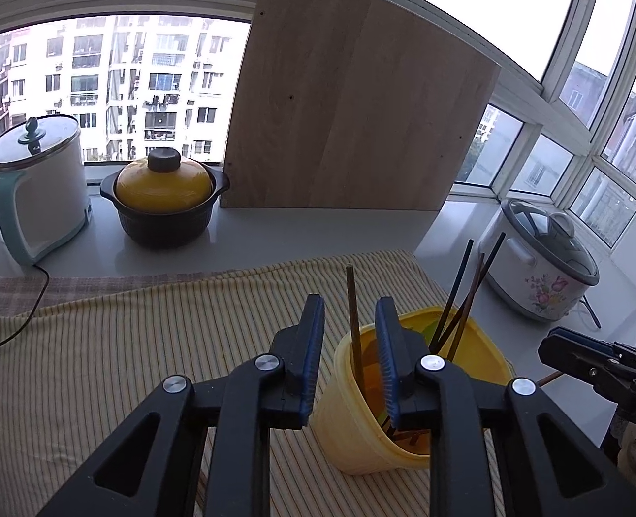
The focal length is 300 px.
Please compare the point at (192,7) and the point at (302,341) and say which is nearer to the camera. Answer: The point at (302,341)
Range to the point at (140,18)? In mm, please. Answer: Approximately 311 mm
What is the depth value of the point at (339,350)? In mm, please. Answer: Approximately 201 mm
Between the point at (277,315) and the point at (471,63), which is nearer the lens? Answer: The point at (277,315)
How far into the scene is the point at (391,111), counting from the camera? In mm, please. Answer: Approximately 502 mm
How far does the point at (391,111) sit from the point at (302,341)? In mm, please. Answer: Approximately 524 mm
